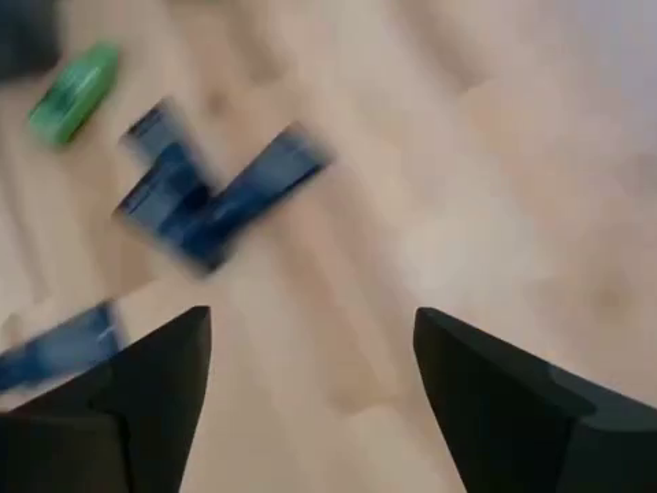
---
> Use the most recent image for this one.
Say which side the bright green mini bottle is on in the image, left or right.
left
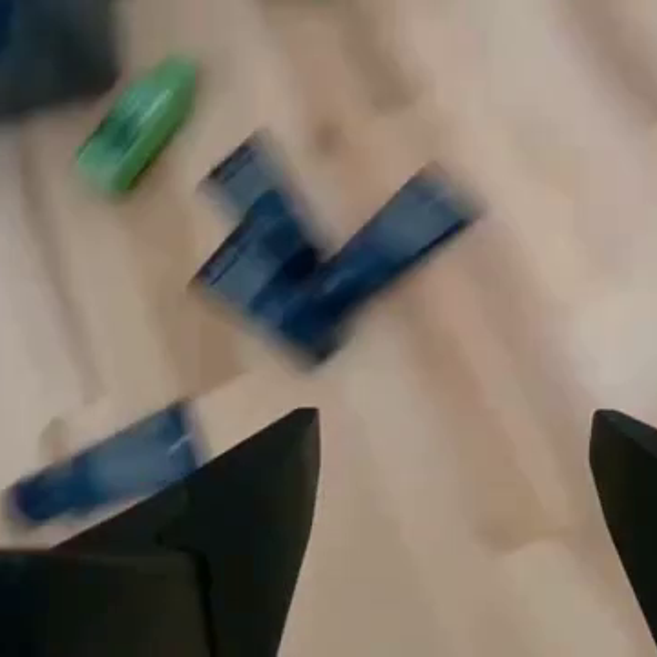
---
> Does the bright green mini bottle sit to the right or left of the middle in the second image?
left
